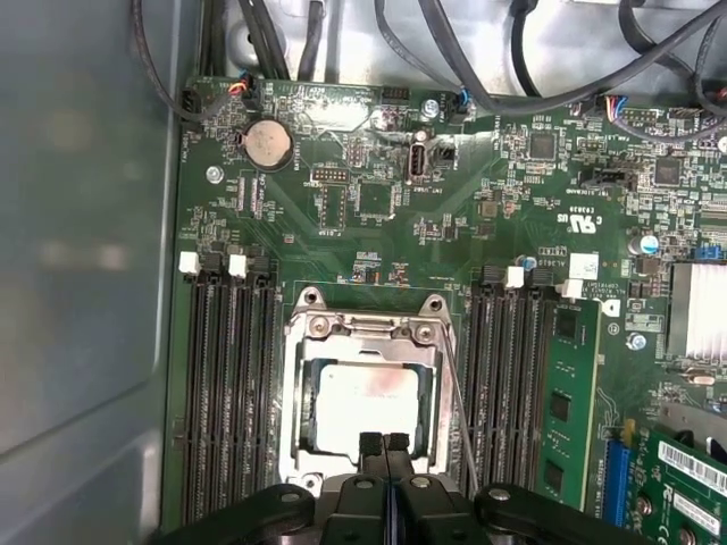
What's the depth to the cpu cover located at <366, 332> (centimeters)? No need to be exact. 20 cm
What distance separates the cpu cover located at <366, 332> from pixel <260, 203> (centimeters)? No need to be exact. 7 cm
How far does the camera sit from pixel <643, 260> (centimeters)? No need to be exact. 20 cm
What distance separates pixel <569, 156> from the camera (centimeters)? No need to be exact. 20 cm
